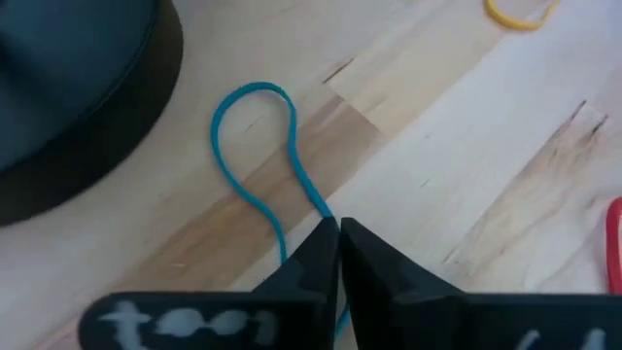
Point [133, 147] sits 0.116 meters from the camera.
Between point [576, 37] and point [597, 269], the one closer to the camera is point [597, 269].
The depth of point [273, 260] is 0.104 meters.
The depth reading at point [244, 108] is 0.124 meters.
